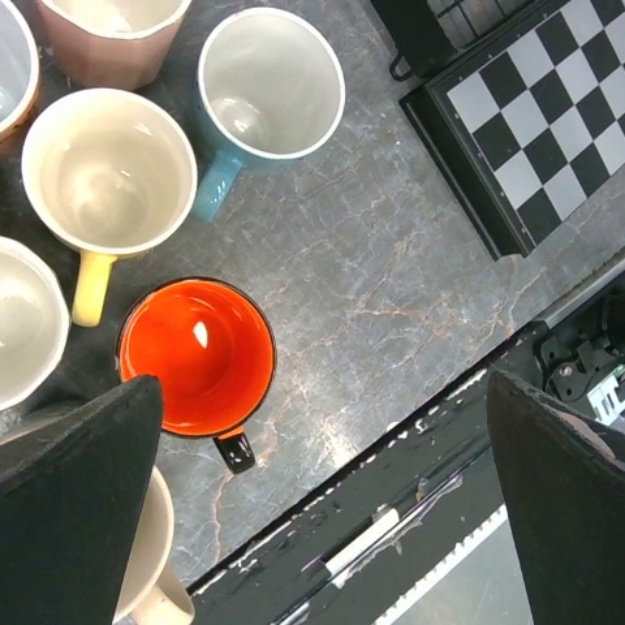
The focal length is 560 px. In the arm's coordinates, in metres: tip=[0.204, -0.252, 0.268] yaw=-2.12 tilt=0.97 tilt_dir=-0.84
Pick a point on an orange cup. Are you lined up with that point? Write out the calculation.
Orange cup: pixel (195, 335)
Where the gripper would land if lowered vertically: (189, 353)
Error right in the image: about 0.004 m
Error up in the image: about 0.012 m
Image right, in the arm's axes = (cos(yaw), sin(yaw)) = (cos(-2.12), sin(-2.12)) = (-0.522, -0.853)
Image up, in the arm's axes = (-sin(yaw), cos(yaw)) = (0.853, -0.522)
Move = error right * image right + error up * image up = 0.004 * (-0.522, -0.853) + 0.012 * (0.853, -0.522) = (0.008, -0.010) m
New position = tip + move = (0.204, -0.252) + (0.008, -0.010) = (0.212, -0.262) m
Length of the move = sqrt(0.008^2 + (-0.010)^2) = 0.013 m
Lined up (within 0.02 m)? 0.013 < 0.02, so yes
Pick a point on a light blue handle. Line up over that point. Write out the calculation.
Light blue handle: pixel (218, 179)
Where the gripper would land if lowered vertically: (189, 353)
Error right in the image: about 0.005 m
Error up in the image: about 0.097 m
Image right, in the arm's axes = (cos(yaw), sin(yaw)) = (cos(-2.12), sin(-2.12)) = (-0.522, -0.853)
Image up, in the arm's axes = (-sin(yaw), cos(yaw)) = (0.853, -0.522)
Move = error right * image right + error up * image up = 0.005 * (-0.522, -0.853) + 0.097 * (0.853, -0.522) = (0.080, -0.055) m
New position = tip + move = (0.204, -0.252) + (0.080, -0.055) = (0.284, -0.307) m
Length of the move = sqrt(0.080^2 + (-0.055)^2) = 0.097 m
Lined up before the move (within 0.02 m)? 0.097 >= 0.02, so no
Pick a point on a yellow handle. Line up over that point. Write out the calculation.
Yellow handle: pixel (95, 263)
Where the gripper would land if lowered vertically: (189, 353)
Error right in the image: about -0.056 m
Error up in the image: about 0.048 m
Image right, in the arm's axes = (cos(yaw), sin(yaw)) = (cos(-2.12), sin(-2.12)) = (-0.522, -0.853)
Image up, in the arm's axes = (-sin(yaw), cos(yaw)) = (0.853, -0.522)
Move = error right * image right + error up * image up = -0.056 * (-0.522, -0.853) + 0.048 * (0.853, -0.522) = (0.070, 0.023) m
New position = tip + move = (0.204, -0.252) + (0.070, 0.023) = (0.274, -0.229) m
Length of the move = sqrt(0.070^2 + 0.023^2) = 0.074 m
Lined up before the move (within 0.02 m)? 0.074 >= 0.02, so no
